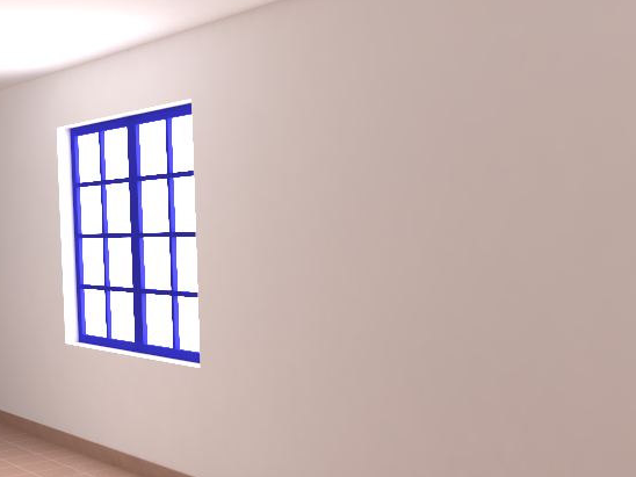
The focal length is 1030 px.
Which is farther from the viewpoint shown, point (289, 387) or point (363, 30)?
point (289, 387)

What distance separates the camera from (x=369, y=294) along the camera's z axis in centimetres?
438

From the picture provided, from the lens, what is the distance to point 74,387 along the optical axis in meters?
6.75

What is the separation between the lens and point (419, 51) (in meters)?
4.10

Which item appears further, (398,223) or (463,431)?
(398,223)

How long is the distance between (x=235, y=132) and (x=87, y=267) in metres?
2.25

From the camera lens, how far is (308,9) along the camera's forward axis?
15.3 ft

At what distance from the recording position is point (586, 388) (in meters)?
3.50

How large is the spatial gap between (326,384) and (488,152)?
1392mm

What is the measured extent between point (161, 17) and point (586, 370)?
110 inches

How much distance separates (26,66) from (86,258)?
1.31 meters

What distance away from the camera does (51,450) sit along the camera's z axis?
22.2 ft

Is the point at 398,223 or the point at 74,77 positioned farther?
the point at 74,77

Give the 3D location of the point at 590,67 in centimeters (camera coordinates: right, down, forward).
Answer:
(90, -56, 347)

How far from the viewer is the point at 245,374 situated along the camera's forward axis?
515cm

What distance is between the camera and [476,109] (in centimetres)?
387

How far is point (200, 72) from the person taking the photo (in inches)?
212

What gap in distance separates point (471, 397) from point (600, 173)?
1015 mm

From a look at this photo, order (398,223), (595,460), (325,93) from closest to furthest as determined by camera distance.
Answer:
1. (595,460)
2. (398,223)
3. (325,93)

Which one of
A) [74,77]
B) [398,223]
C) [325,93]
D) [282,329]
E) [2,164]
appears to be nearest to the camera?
[398,223]

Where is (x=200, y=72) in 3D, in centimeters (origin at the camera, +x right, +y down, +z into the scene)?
(-61, -86, 539)

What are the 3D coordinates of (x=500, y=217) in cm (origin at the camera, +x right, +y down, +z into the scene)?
(67, -8, 379)

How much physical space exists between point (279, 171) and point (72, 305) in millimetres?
2597
